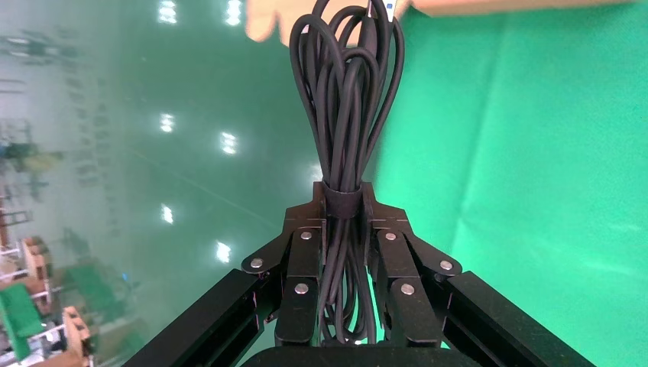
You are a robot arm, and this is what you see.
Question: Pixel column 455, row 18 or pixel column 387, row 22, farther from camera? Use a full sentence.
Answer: Between pixel column 455, row 18 and pixel column 387, row 22, the one lying at greater depth is pixel column 455, row 18.

